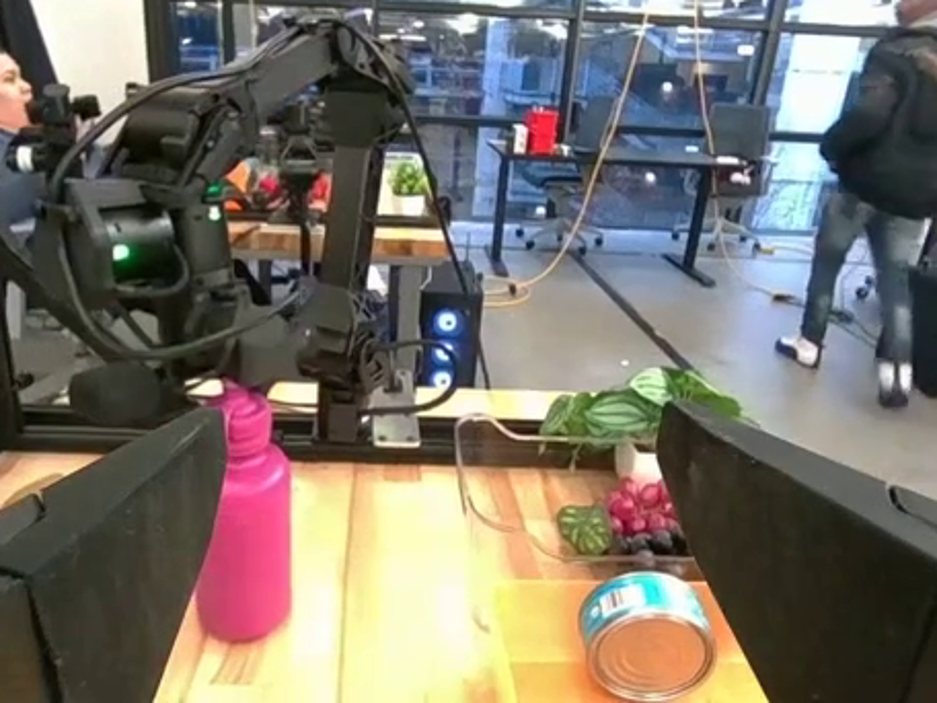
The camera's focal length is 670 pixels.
Relative to the jaws, the side-to-side position of the magenta bottle at (245, 568) is 114 mm left.
The distance between the lens and the magenta bottle at (245, 568) is 462 mm.
